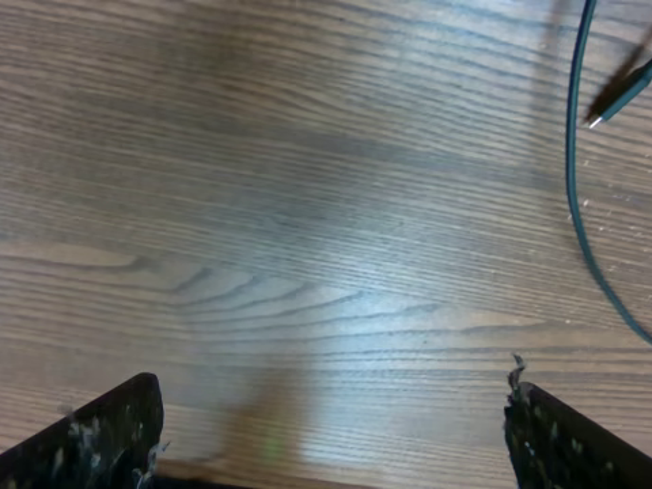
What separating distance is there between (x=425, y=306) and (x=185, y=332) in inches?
6.13

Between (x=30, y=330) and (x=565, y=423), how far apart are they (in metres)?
0.33

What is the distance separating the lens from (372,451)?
0.34 m

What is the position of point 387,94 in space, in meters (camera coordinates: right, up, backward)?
(0.030, 0.073, -0.215)

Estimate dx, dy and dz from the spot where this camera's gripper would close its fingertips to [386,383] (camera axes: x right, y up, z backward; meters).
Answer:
(0.039, -0.062, -0.206)

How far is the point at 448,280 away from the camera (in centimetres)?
26.1

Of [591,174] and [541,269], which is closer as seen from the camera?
[591,174]

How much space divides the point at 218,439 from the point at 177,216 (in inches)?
7.27

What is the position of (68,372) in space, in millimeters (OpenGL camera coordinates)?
(-180, -90, -313)

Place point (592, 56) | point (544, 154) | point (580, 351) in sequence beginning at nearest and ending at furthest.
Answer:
1. point (592, 56)
2. point (544, 154)
3. point (580, 351)

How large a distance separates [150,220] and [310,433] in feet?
0.64

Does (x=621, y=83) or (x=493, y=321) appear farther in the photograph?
(x=493, y=321)

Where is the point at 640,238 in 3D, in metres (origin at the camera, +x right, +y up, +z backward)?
(0.178, 0.003, -0.242)

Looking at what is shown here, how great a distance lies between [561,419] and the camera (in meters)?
0.07

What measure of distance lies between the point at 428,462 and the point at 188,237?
248 mm

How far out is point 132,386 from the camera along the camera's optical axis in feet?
0.28

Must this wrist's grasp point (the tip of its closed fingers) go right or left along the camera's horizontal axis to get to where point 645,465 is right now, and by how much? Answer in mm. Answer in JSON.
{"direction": "right", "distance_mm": 42}

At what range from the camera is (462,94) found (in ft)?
0.70

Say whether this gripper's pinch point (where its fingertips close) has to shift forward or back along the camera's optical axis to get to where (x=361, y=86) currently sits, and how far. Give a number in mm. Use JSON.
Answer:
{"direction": "forward", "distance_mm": 119}

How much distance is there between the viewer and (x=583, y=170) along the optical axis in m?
0.23

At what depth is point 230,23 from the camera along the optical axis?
0.673 feet

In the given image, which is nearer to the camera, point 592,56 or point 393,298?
point 592,56

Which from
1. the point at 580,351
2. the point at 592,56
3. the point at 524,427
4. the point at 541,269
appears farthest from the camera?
the point at 580,351

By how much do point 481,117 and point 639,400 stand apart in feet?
0.77

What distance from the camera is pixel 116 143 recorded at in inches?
9.23

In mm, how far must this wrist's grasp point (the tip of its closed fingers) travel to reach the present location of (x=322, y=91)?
163

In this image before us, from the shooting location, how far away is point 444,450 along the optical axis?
330 mm
